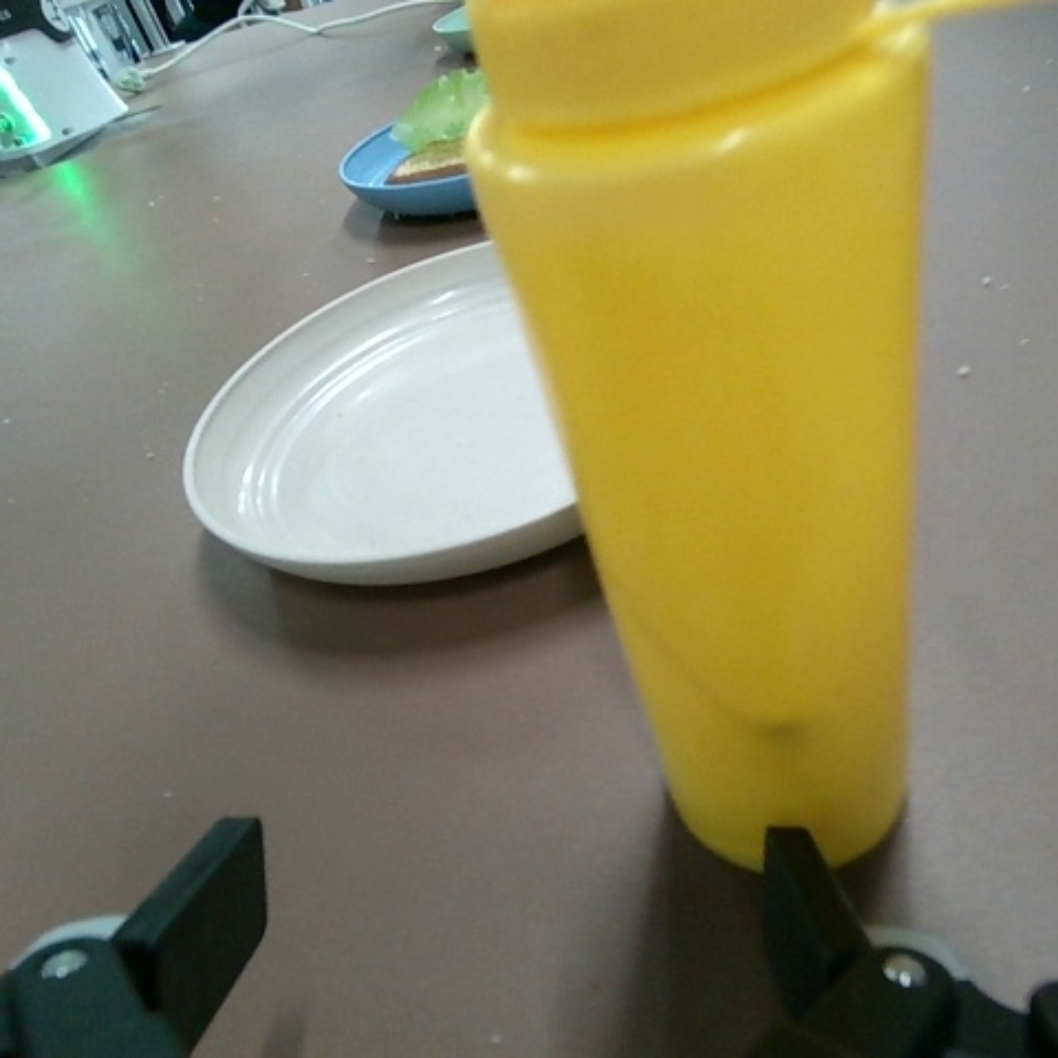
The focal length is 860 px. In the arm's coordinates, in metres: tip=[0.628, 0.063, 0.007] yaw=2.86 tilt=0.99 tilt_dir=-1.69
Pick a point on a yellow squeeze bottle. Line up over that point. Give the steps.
Yellow squeeze bottle: at (697, 170)
Where the gripper would land: (536, 867)
Gap right in the picture ≈ 0.052 m
Gap up in the picture ≈ -0.006 m, after correcting for the viewing angle (in raw pixels, the point is above the landing spot)
Picture right, in the arm's axes = (cos(yaw), sin(yaw)) = (cos(2.86), sin(2.86)) = (-0.961, 0.278)
Picture up, in the arm's axes = (-sin(yaw), cos(yaw)) = (-0.278, -0.961)
Move = gap right × picture right + gap up × picture up = 0.052 × (-0.961, 0.278) + (-0.006) × (-0.278, -0.961) = (-0.048, 0.020) m
Target = tip + move = (0.628, 0.063) + (-0.048, 0.020) = (0.580, 0.083) m
Distance to move = √((-0.048)² + 0.020²) = 0.052 m
Lined up already (within 0.02 m)? 0.052 ≥ 0.02, so no
